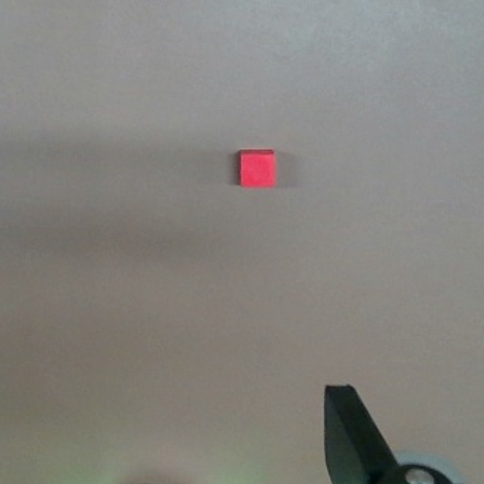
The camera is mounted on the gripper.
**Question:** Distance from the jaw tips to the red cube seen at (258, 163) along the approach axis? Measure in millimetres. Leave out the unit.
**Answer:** 438

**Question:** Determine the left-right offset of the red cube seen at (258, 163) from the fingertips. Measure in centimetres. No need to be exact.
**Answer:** right by 8

